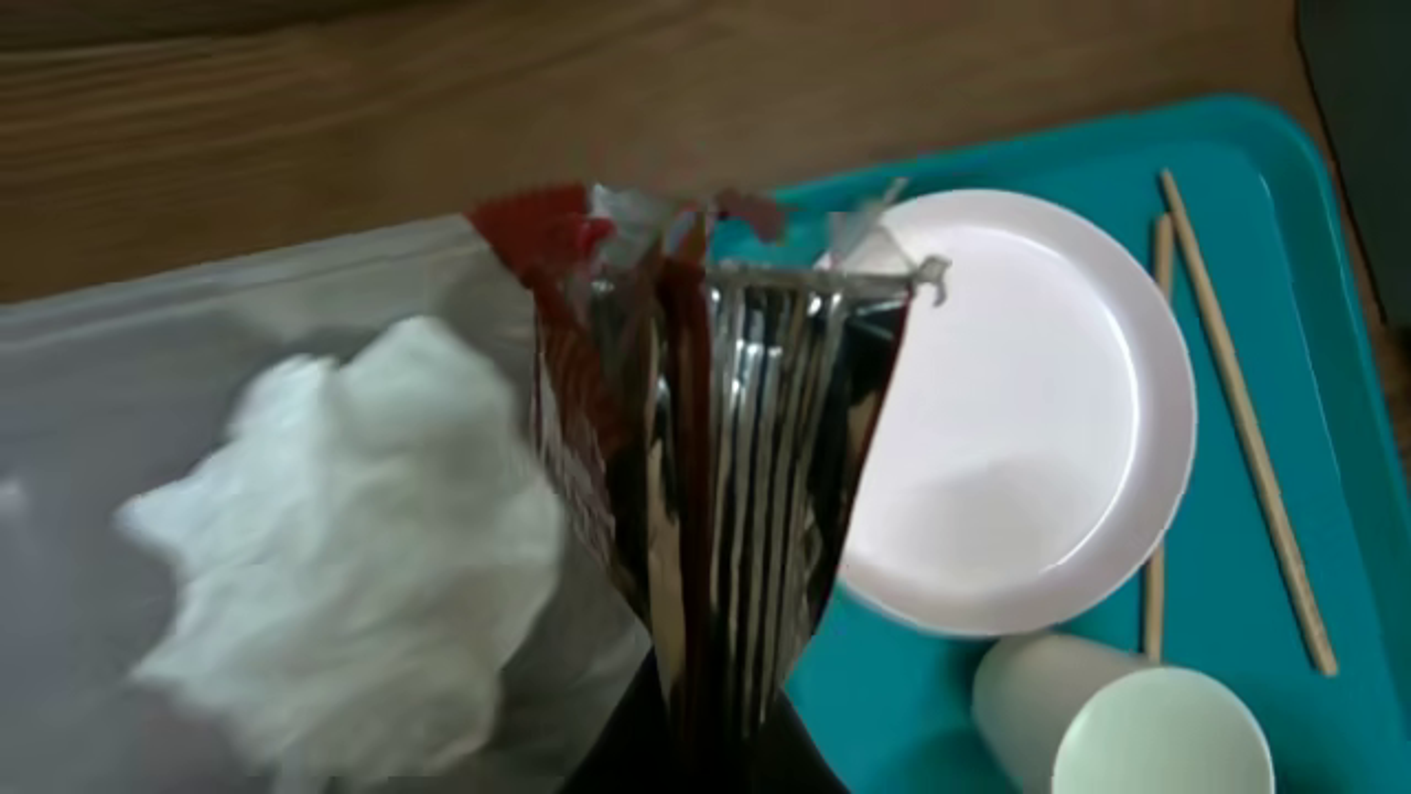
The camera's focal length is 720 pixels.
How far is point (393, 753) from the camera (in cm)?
26.8
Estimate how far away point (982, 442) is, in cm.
31.1
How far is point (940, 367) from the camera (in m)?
0.31
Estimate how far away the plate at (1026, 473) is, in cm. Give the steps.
Physical span ≈ 18.0 cm
Edges: (1002, 631), (1053, 206)
Span in pixels = √((1053 - 1002)² + (631 - 206)²) = 428 px
Depth = focal length · physical span / span in pixels = 720 · 18.0 / 428 = 30.3 cm
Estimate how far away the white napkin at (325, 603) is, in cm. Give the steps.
Physical span ≈ 16.2 cm
Edges: (209, 714), (517, 420)
Span in pixels = √((517 - 209)² + (714 - 420)²) = 426 px
Depth = focal length · physical span / span in pixels = 720 · 16.2 / 426 = 27.4 cm
